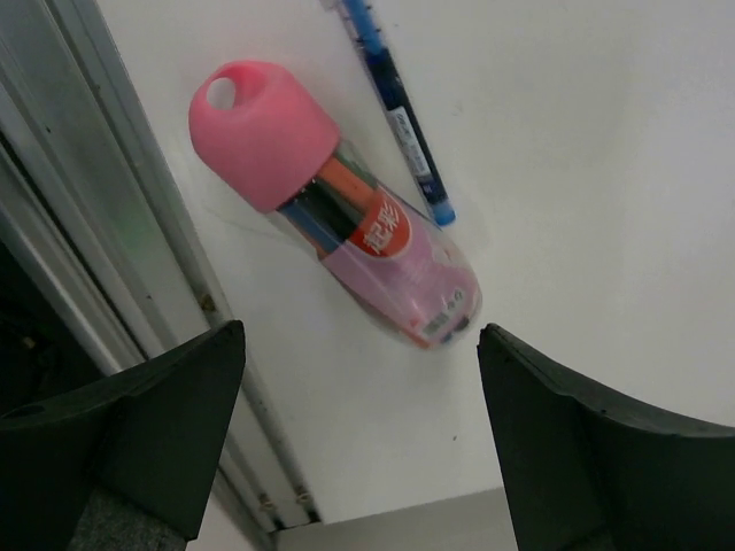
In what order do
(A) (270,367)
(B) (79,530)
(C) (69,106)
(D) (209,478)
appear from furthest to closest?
(A) (270,367)
(C) (69,106)
(D) (209,478)
(B) (79,530)

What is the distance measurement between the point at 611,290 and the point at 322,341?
0.521 feet

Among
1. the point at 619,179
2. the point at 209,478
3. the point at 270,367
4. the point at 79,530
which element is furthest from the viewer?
the point at 270,367

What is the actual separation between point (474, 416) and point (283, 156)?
0.725ft

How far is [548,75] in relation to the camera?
0.567 ft

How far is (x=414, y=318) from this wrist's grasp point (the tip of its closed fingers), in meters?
0.033

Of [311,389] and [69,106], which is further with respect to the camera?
[311,389]

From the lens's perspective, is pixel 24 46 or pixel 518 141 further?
pixel 518 141

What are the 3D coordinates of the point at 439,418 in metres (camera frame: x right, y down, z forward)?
(0.040, 0.094, 0.289)

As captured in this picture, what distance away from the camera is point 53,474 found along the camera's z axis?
6.2 centimetres

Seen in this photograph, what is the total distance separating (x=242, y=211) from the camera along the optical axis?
0.189m

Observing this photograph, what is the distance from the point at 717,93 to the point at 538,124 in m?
0.077

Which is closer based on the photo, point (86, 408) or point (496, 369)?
point (86, 408)

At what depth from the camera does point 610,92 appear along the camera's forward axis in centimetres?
18.0

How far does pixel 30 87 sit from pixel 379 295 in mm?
143

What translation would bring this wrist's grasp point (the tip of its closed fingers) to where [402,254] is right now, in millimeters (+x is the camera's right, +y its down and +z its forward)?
(15, -26, 17)

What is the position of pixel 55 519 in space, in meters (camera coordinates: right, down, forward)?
(-0.047, 0.036, 0.066)

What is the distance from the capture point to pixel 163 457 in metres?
0.094

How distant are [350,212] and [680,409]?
1.004 ft

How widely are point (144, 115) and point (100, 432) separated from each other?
0.425 ft

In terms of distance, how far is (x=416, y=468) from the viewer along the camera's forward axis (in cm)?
32.0

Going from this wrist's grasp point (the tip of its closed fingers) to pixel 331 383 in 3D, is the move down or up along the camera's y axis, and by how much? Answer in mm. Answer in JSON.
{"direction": "down", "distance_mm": 45}

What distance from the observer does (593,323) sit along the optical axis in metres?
0.257

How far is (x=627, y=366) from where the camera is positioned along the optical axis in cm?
28.5

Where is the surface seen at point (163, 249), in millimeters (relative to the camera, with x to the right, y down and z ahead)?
(-95, -10, 199)

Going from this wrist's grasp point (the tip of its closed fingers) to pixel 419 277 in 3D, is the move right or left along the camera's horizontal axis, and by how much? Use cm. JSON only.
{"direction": "right", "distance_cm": 2.2}

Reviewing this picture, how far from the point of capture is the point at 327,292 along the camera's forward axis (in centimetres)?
21.9
